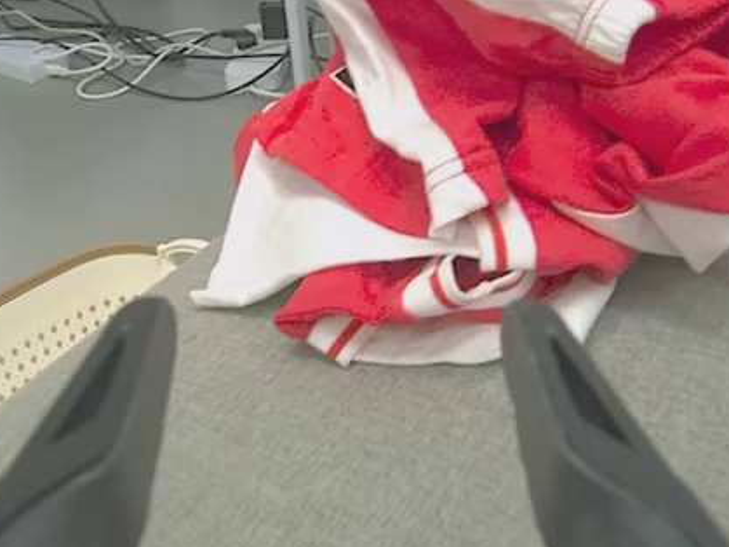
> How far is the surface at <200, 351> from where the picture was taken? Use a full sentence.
Relative to the camera, the surface at <200, 351> sits at a depth of 28.8 cm.
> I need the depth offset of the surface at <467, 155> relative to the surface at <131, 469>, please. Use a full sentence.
Relative to the surface at <131, 469>, the surface at <467, 155> is further back by 16.5 cm.
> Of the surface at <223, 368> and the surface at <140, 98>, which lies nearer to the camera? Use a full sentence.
Comparing how far the surface at <223, 368> and the surface at <140, 98> are from the camera, the nearer is the surface at <223, 368>.
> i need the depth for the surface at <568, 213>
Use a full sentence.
The distance between the lens and the surface at <568, 213> is 25.1 cm.
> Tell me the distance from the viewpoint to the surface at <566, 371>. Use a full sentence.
From where the picture was taken, the surface at <566, 371> is about 9.1 cm away.
